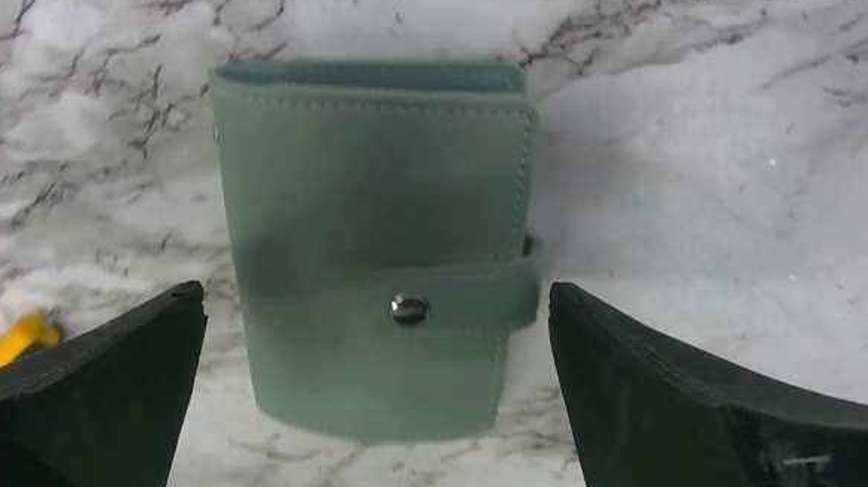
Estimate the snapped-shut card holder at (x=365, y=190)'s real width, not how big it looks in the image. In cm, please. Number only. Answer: 8.0
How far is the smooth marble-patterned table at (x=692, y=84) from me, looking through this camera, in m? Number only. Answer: 0.133
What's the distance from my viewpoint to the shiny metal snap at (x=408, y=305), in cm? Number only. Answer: 14.4
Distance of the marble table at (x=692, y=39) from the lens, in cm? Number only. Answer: 12.9
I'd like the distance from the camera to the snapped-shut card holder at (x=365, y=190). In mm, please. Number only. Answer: 135
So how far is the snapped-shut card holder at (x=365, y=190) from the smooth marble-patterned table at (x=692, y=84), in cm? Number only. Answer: 7.9
